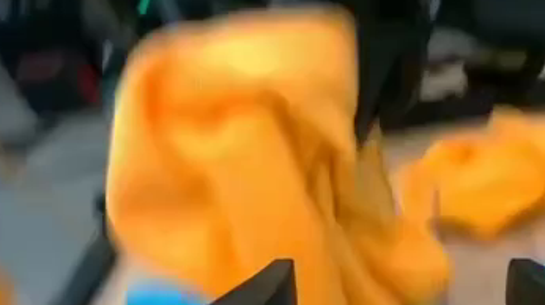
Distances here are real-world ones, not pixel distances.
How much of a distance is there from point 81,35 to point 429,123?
3.877 metres

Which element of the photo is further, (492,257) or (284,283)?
(492,257)

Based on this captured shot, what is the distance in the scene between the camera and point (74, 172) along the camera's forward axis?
10.450 feet

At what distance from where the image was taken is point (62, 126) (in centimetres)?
391.8

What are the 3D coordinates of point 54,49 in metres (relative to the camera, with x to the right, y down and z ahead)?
(-1.564, -0.739, 4.121)

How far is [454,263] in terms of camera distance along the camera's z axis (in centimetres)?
47.4

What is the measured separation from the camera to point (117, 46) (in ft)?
14.237

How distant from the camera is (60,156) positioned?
344.3 cm

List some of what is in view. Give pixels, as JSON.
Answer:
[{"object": "towel", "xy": [251, 183]}]

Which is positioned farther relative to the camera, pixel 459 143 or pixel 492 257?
pixel 459 143

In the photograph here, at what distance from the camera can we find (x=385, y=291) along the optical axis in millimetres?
255

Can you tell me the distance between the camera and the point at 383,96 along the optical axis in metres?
0.254

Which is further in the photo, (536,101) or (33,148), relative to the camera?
(33,148)

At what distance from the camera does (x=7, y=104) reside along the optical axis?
4.570 m

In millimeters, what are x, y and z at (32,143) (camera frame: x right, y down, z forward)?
(-1602, -44, 3784)

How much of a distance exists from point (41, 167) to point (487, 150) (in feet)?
10.732

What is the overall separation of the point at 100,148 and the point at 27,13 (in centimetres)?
139.1

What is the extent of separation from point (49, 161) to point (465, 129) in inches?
126.84
